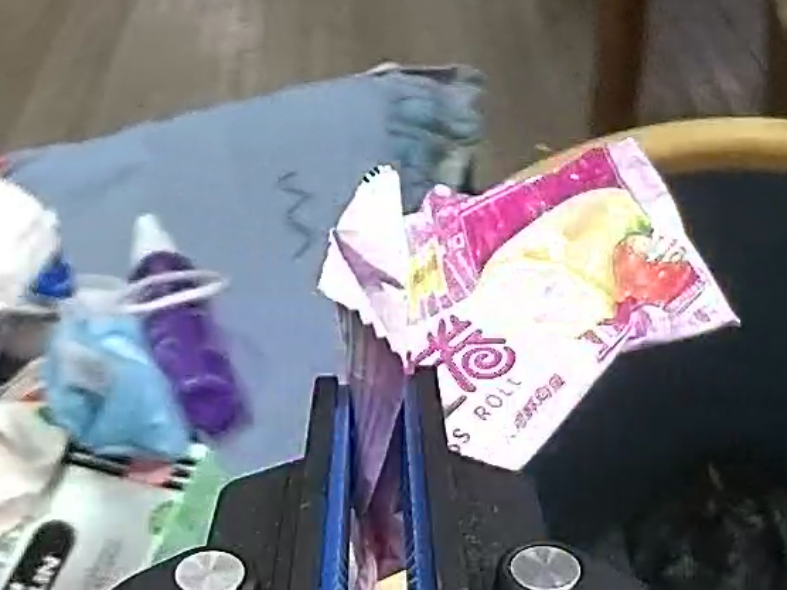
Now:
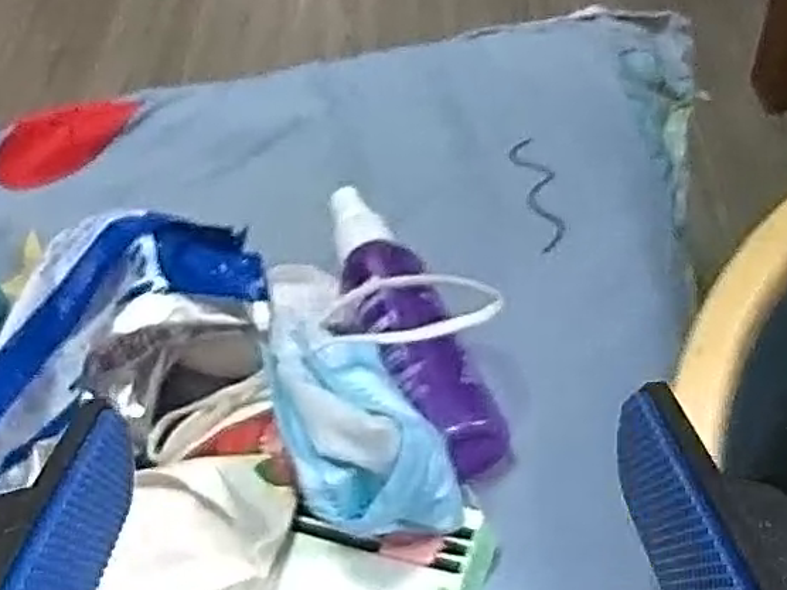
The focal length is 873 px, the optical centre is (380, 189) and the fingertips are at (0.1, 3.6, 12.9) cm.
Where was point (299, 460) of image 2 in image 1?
[52, 391]
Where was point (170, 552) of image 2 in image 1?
out of view
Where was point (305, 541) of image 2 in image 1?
[75, 470]
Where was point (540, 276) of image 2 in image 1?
[286, 276]
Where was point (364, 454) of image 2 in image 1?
[90, 381]
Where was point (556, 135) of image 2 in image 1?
[326, 168]
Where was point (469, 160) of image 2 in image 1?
[251, 190]
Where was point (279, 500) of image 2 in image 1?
[53, 435]
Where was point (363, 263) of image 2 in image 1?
[148, 268]
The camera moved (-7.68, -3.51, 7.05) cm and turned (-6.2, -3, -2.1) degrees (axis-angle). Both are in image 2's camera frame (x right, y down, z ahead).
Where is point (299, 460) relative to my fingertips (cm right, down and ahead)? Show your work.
In image 1: (52, 391)
Lens distortion: too large to triangulate
Depth ≈ 21.0 cm
Right of the camera ≈ -2.0 cm
Down from the camera ≈ 6.8 cm
From the fingertips = (right, down, depth) − fingertips = (-2.0, 6.8, 21.0) − (0.1, 3.6, 12.9) = (-2.1, 3.2, 8.1) cm
If I closed now, would that point be between the fingertips? no
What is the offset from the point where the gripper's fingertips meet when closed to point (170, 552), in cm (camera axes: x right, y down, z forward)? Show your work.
In image 1: out of view, so can't triangulate
Depth ≈ 21.7 cm
Right of the camera ≈ -5.7 cm
Down from the camera ≈ 9.8 cm
From the fingertips = (right, down, depth) − fingertips = (-5.7, 9.8, 21.7) − (0.1, 3.6, 12.9) = (-5.8, 6.2, 8.8) cm
If I closed now, would that point be between the fingertips? no
